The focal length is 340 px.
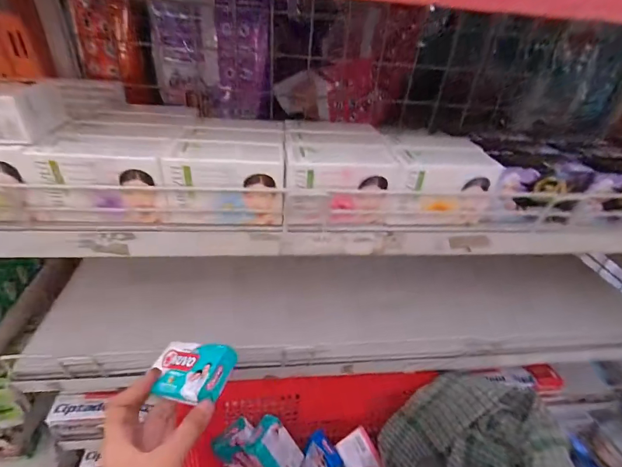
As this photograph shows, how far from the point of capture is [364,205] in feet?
0.969

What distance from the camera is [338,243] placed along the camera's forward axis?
303 mm

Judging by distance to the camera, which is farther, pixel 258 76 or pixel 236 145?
pixel 258 76

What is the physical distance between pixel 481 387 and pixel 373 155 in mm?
352

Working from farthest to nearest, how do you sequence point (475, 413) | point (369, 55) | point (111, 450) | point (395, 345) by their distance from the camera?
point (395, 345), point (369, 55), point (475, 413), point (111, 450)

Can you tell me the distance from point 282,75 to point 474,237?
1.104 feet

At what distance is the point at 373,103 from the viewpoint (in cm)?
51.4

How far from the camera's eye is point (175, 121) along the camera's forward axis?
32.2cm

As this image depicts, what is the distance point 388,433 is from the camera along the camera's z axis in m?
0.465

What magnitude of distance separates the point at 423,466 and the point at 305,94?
0.528 meters

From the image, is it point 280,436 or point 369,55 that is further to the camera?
point 369,55

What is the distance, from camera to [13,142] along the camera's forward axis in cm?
23.8

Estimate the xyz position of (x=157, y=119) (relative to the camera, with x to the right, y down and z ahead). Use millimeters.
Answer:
(-148, -110, 325)

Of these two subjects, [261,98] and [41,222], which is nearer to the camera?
[41,222]

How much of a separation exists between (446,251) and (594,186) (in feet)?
0.482

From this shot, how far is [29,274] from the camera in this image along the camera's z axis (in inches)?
18.71

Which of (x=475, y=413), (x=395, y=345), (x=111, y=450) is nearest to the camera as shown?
(x=111, y=450)

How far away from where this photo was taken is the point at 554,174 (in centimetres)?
30.3

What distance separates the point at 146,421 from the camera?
0.977 feet

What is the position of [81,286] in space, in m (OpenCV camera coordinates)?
(-0.347, 0.081, 0.510)

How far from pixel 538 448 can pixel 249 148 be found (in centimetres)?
42.4

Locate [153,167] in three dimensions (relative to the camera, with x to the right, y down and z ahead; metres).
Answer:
(-0.117, -0.049, 0.251)

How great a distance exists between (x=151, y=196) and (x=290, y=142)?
12.1 centimetres
